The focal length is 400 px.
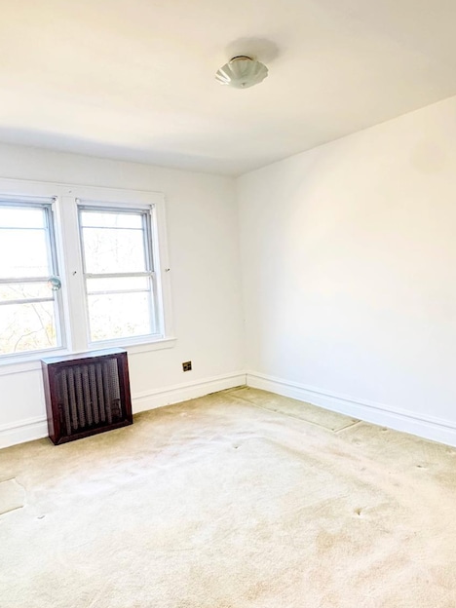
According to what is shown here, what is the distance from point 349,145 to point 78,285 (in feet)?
8.52

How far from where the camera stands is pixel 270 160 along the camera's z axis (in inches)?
153

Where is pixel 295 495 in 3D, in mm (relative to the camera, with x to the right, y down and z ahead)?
(394, 1105, 2227)

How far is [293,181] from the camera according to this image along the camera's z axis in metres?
3.77

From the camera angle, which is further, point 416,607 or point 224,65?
point 224,65

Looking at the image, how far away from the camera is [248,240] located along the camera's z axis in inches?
174

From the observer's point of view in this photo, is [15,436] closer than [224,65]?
No

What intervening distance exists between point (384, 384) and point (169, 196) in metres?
2.71

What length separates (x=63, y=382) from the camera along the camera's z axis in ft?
10.7

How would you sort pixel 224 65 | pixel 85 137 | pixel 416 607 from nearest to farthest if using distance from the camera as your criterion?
pixel 416 607 < pixel 224 65 < pixel 85 137

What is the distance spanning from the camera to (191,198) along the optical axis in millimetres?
4212

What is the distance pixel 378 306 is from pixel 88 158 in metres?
2.81

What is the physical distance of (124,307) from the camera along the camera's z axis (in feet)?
12.9

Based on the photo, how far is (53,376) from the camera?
3208 mm

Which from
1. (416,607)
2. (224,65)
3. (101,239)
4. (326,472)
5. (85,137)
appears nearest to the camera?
(416,607)

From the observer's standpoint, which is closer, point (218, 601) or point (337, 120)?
point (218, 601)

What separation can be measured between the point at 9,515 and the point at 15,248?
2031 mm

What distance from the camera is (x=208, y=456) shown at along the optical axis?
2.83m

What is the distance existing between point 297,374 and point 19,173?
299 cm

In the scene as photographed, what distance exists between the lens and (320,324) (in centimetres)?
365

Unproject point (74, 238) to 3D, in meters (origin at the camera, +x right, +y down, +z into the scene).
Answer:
(-1.32, -0.56, 3.56)

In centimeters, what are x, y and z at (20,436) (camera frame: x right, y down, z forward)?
(-167, 108, 332)

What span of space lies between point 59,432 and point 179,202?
7.89ft
